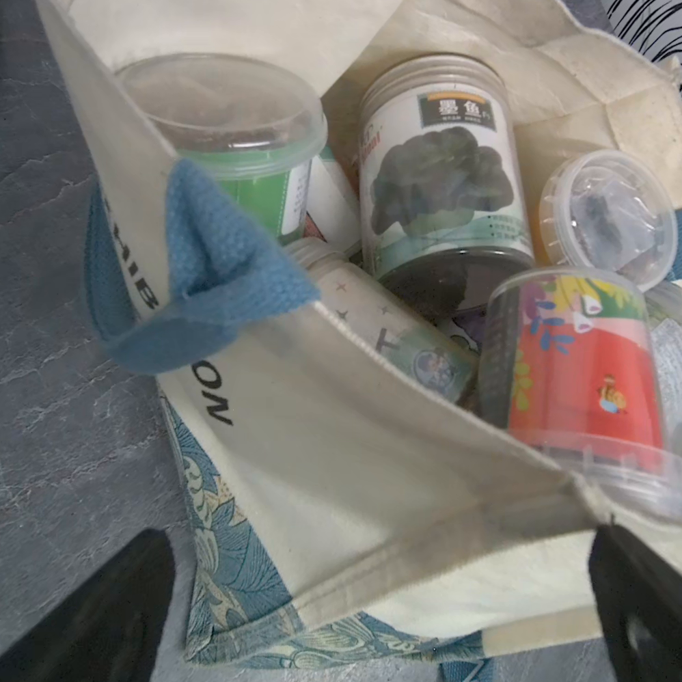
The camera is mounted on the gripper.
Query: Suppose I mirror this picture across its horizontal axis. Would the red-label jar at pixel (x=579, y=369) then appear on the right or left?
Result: Right
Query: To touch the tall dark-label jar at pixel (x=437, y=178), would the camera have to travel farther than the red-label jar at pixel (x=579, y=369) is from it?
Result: Yes
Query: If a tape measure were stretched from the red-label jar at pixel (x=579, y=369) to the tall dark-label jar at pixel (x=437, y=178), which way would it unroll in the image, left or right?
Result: Left
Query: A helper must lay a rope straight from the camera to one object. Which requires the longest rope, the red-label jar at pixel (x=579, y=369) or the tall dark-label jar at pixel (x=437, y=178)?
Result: The tall dark-label jar
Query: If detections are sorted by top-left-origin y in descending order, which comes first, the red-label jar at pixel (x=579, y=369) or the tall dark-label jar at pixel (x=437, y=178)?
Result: The red-label jar
